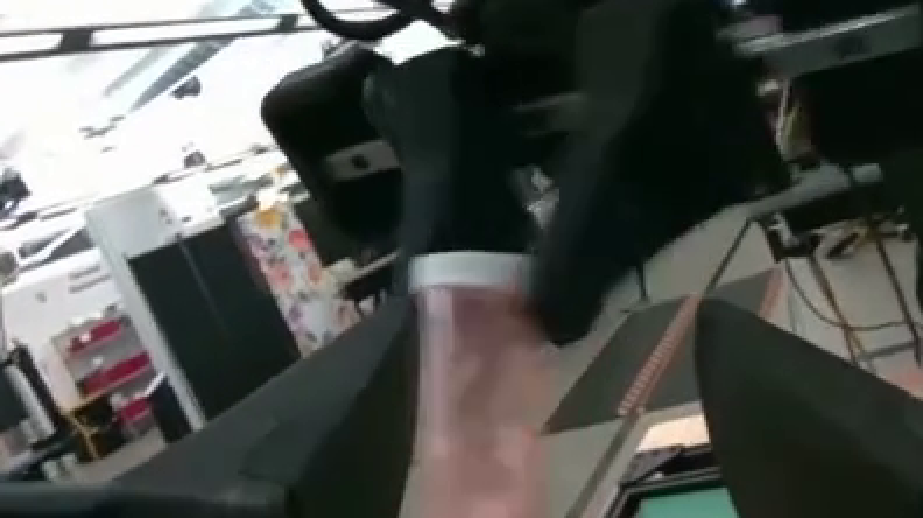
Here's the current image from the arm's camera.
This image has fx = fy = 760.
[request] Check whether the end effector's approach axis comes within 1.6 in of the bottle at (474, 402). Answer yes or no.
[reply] yes
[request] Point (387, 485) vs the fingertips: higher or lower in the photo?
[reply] lower
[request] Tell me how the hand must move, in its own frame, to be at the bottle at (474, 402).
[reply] left by 0.5 in, down by 0.8 in and forward by 0.5 in
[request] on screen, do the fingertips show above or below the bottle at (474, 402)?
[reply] above
